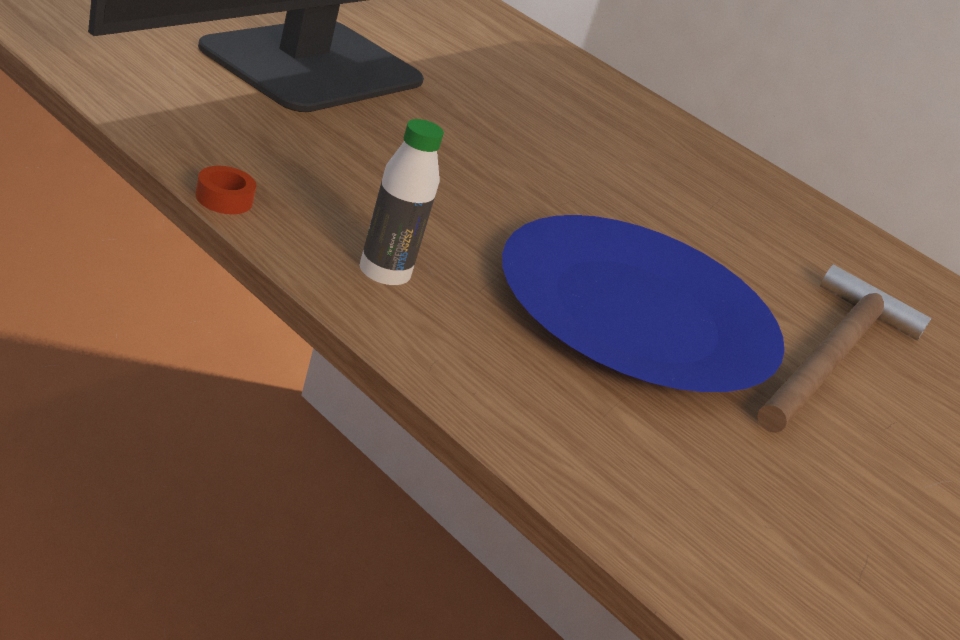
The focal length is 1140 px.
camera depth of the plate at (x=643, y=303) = 1053 millimeters
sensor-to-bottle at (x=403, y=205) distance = 922 millimeters
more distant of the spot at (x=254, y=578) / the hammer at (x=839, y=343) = The spot at (x=254, y=578)
